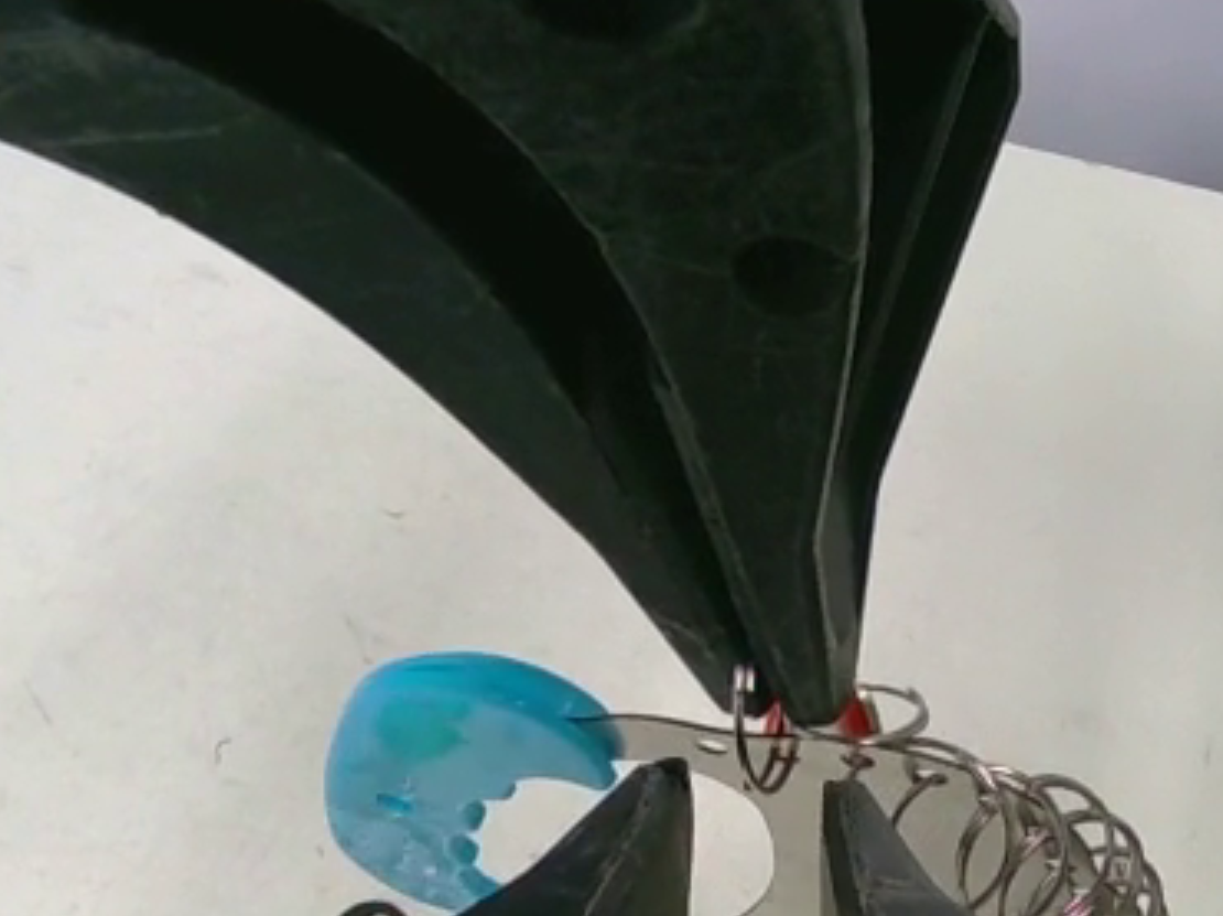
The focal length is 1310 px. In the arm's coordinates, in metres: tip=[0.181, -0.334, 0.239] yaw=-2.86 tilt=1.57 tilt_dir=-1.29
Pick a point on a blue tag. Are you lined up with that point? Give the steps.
Blue tag: pixel (437, 739)
Spot straight below the gripper: (749, 802)
Offset right in the picture ≈ -0.040 m
Offset up in the picture ≈ 0.017 m
Picture right, in the arm's axes = (cos(yaw), sin(yaw)) = (cos(-2.86), sin(-2.86)) = (-0.961, -0.278)
Picture up, in the arm's axes = (-sin(yaw), cos(yaw)) = (0.278, -0.961)
Move = offset right × picture right + offset up × picture up = -0.040 × (-0.961, -0.278) + 0.017 × (0.278, -0.961) = (0.043, -0.005) m
Goal = tip + move = (0.181, -0.334) + (0.043, -0.005) = (0.224, -0.339) m
Distance to move = √(0.043² + (-0.005)²) = 0.043 m
Lined up (within 0.02 m)? 0.043 ≥ 0.02, so no
